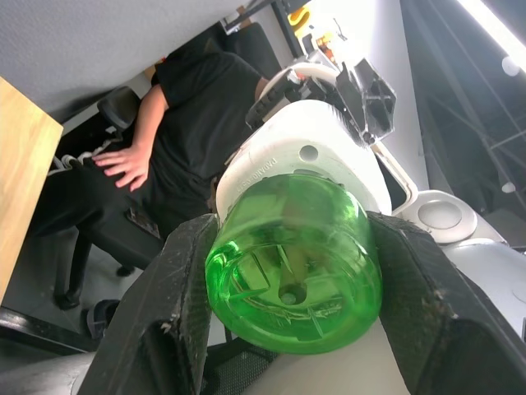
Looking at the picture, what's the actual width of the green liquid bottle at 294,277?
3.9 centimetres, roughly.

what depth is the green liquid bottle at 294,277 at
The depth is 7.7 centimetres.

